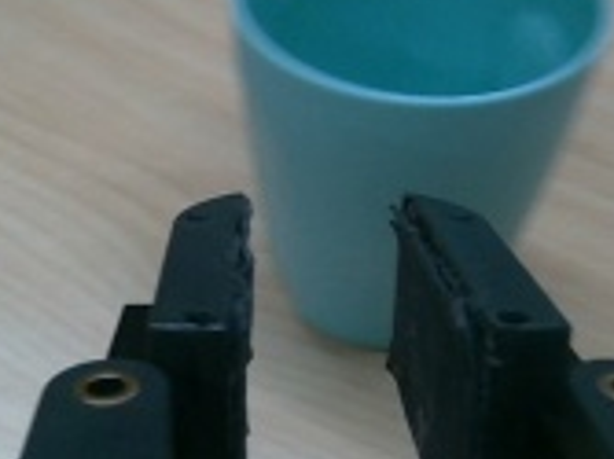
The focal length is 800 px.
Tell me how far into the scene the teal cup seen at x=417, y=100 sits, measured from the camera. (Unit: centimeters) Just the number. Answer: 15.9
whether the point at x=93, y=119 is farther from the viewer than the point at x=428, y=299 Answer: yes
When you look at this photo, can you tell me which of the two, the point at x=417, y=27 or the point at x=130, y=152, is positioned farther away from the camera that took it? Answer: point at x=130, y=152
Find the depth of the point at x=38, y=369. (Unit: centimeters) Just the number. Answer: 23.0
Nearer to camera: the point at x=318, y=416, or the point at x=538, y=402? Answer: point at x=538, y=402
